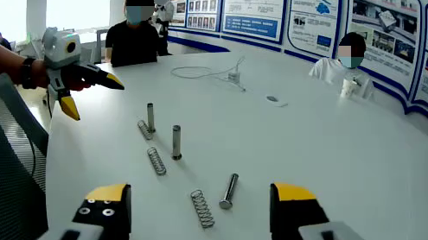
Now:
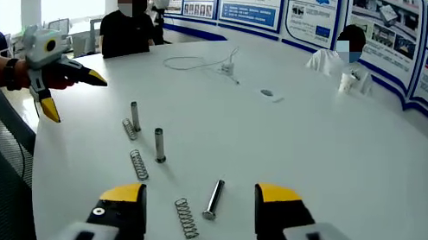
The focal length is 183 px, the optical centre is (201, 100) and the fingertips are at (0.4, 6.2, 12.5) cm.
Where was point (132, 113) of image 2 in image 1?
[148, 114]
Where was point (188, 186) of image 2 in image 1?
[204, 180]
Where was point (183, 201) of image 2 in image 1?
[199, 192]
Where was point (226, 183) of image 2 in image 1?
[239, 177]
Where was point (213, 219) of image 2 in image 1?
[229, 209]
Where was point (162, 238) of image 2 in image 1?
[177, 228]
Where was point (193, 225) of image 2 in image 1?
[209, 215]
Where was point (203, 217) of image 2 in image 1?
[220, 206]
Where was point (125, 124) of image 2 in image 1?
[140, 126]
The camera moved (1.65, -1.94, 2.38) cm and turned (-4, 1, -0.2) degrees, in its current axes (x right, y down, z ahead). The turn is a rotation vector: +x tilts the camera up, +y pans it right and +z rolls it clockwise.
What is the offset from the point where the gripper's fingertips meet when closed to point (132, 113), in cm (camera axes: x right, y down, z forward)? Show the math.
In image 1: (148, 114)
Lens distortion: too large to triangulate
Depth ~ 30.0 cm
Right of the camera ~ -11.8 cm
Down from the camera ~ 2.2 cm
From the fingertips = (right, down, depth) - fingertips = (-11.8, 2.2, 30.0) - (0.4, 6.2, 12.5) = (-12.2, -4.0, 17.5) cm
Between the fingers? no
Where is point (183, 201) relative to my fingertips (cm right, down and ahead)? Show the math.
In image 1: (199, 192)
Lens distortion: too large to triangulate
Depth ~ 20.4 cm
Right of the camera ~ -2.2 cm
Down from the camera ~ 12.7 cm
From the fingertips = (right, down, depth) - fingertips = (-2.2, 12.7, 20.4) - (0.4, 6.2, 12.5) = (-2.6, 6.5, 7.9) cm
Between the fingers? no
